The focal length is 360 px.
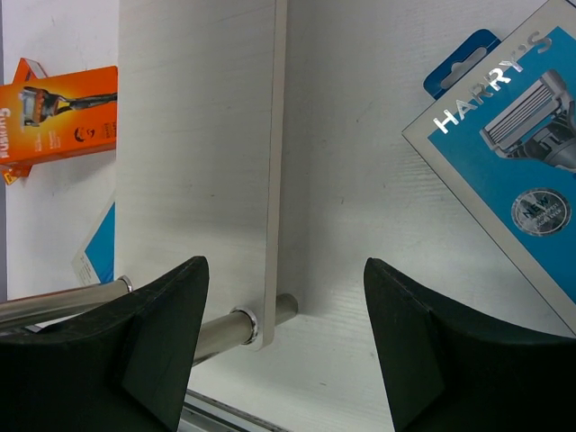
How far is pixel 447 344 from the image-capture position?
7.0 centimetres

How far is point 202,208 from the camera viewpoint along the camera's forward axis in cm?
30.8

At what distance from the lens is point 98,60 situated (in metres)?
0.499

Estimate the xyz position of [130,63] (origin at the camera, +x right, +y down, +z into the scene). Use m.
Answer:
(-0.158, -0.153, 0.355)

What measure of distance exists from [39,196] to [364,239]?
1.912 feet

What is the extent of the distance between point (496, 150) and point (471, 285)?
0.099m

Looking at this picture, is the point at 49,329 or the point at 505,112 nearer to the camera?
the point at 49,329

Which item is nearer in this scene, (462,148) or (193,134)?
(462,148)

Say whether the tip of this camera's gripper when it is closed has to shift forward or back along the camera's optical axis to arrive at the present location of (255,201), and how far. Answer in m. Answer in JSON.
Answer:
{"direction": "forward", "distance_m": 0.129}

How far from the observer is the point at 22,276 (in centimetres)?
64.4

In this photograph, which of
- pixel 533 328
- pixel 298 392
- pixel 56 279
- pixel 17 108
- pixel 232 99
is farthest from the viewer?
pixel 56 279

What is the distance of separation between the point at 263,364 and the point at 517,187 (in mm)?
276

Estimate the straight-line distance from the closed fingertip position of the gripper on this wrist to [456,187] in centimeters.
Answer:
14.3

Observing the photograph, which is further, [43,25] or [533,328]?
[43,25]

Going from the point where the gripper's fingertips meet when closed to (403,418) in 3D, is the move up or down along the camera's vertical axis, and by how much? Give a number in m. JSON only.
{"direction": "down", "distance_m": 0.038}

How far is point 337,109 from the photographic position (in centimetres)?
30.7

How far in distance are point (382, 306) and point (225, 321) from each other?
0.564ft

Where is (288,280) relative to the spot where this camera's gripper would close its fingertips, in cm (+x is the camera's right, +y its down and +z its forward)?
(0.5, 4.4, 19.0)

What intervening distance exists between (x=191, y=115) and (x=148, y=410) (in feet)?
0.874

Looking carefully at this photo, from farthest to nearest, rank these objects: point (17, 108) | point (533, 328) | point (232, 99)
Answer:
point (17, 108) → point (232, 99) → point (533, 328)

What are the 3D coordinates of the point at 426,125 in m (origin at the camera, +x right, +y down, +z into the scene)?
(0.094, -0.060, 0.237)

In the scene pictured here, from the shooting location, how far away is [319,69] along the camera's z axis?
315 millimetres

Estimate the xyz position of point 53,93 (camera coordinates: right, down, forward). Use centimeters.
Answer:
(-29.6, -15.5, 44.5)

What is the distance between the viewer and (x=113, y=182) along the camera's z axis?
0.486 m

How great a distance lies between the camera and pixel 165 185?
332mm

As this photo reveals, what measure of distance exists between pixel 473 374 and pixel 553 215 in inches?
7.40

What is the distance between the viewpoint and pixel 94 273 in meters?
0.461
